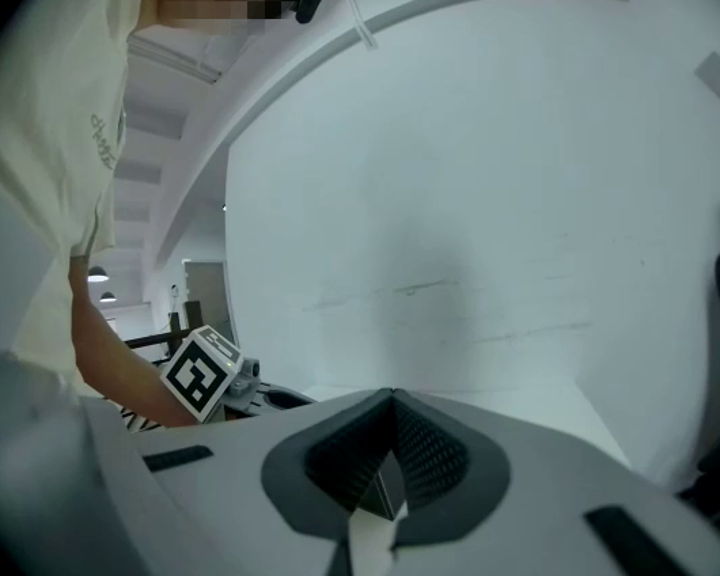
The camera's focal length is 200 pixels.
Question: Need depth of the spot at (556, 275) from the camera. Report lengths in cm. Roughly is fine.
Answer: 31

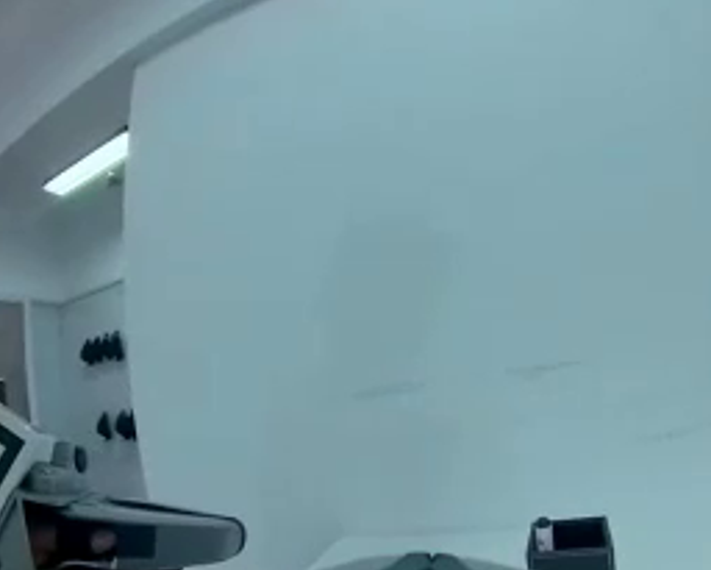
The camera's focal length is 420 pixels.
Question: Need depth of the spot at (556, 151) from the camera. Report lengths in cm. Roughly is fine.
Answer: 70

